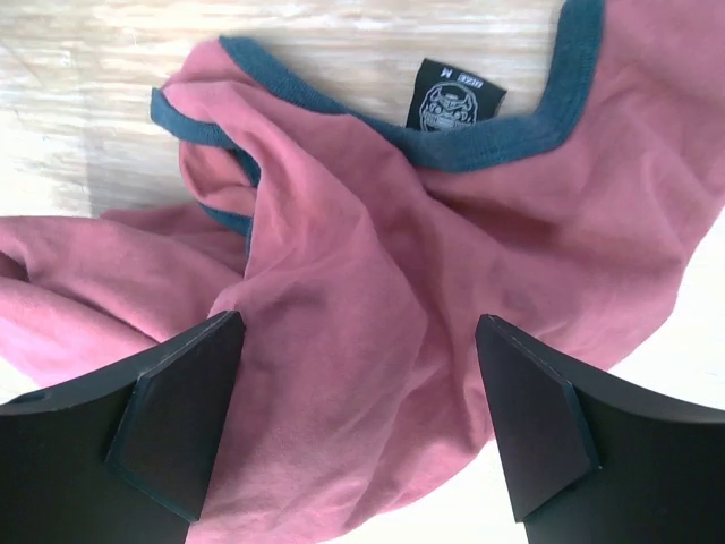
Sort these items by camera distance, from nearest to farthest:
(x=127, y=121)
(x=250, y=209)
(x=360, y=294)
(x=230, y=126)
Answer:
(x=360, y=294)
(x=230, y=126)
(x=250, y=209)
(x=127, y=121)

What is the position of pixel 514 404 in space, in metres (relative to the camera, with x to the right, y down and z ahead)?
(0.038, 0.034, 0.113)

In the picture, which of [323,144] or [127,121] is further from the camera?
[127,121]

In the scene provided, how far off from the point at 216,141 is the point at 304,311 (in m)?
0.094

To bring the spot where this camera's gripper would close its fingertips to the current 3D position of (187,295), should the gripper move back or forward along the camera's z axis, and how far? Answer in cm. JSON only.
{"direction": "forward", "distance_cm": 2.7}

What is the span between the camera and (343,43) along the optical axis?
0.645ft

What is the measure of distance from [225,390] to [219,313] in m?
0.024

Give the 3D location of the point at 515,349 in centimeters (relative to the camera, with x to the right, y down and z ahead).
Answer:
(3.9, 2.0, 11.3)

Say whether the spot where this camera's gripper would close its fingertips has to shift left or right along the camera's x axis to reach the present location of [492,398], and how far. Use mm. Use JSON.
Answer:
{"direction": "right", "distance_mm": 41}

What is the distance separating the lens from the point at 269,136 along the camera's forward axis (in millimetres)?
164

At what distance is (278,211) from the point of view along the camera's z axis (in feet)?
0.522

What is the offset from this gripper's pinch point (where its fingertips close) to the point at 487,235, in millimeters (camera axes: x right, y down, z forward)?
(50, -32, 20)

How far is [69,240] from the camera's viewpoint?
18.4 centimetres

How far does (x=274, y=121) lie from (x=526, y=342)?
123mm

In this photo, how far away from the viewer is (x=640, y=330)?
0.163m

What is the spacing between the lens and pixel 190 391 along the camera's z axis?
108 mm

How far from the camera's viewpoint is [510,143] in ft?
0.551

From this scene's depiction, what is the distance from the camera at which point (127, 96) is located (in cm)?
24.5

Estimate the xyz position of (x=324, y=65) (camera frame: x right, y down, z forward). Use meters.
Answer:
(-0.018, -0.094, 0.202)

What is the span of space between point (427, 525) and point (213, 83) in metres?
0.249

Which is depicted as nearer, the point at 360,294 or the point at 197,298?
the point at 360,294

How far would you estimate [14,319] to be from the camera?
0.169 metres

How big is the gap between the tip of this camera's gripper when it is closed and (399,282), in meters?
0.020

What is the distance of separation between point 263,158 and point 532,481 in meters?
0.135

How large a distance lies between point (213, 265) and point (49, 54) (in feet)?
0.609

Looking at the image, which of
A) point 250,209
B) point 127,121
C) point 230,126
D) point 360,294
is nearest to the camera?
point 360,294

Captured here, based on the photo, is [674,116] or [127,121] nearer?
[674,116]
